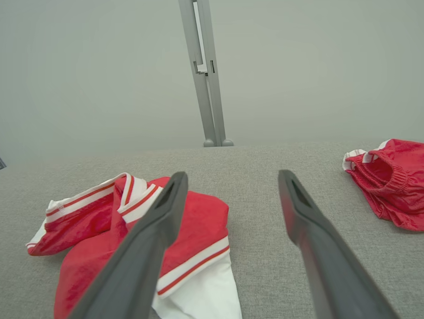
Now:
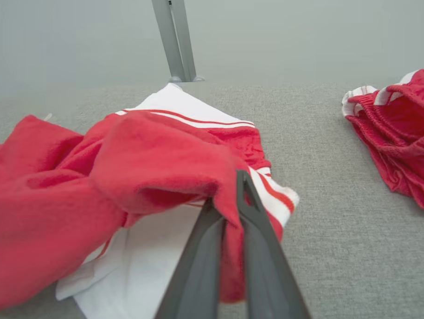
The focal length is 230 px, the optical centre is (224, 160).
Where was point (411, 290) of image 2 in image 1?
[393, 275]
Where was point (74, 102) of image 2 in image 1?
[149, 161]
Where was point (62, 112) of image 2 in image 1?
[142, 169]
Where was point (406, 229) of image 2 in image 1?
[389, 241]
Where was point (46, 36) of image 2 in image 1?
[109, 110]
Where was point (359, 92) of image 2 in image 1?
[353, 153]
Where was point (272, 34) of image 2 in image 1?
[286, 107]
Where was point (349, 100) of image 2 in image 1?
[346, 159]
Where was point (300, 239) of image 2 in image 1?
hidden
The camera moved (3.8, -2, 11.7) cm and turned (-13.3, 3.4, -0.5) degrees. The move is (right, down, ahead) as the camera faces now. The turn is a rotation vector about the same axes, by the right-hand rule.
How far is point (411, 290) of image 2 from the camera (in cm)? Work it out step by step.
Match in image 1: (393, 275)
Lens distortion: too large to triangulate
Depth ≈ 13.6 cm
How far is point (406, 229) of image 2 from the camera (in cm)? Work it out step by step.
Match in image 1: (389, 241)
Lens distortion: small
Corrected for the turn = (389, 241) rotated by (13.3, -3.4, 0.5) degrees = (361, 184)
Parallax in x = 361 - 406 = -45 px
Pixels from centre = 361 - 224 = 137 px
Depth = (focal length · move right - pixels from centre · move ahead) / parallax = (230 · 3.8 - 137 · 11.7) / (-45) = (874 - 1602.9) / (-45) = -728.9 / (-45) = 16.2 cm
